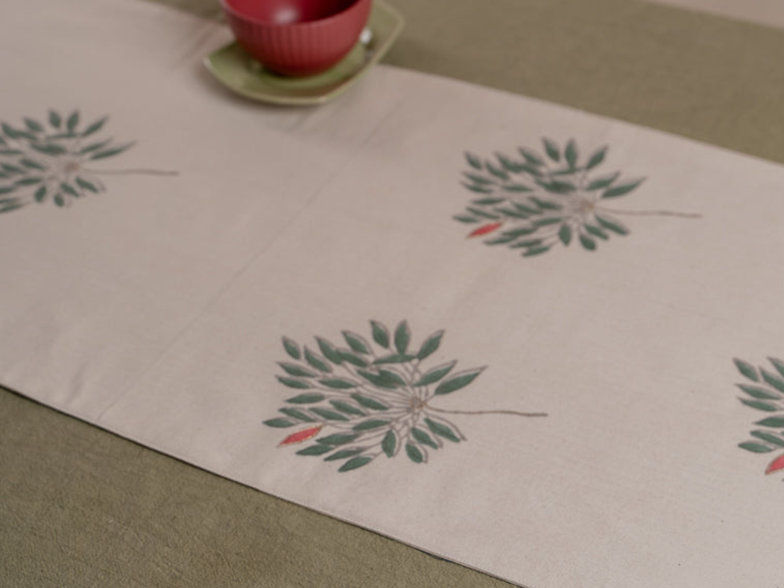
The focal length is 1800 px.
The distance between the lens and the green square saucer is 1.21 meters.
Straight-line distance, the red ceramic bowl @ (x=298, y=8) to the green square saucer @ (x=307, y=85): 0.07 meters.
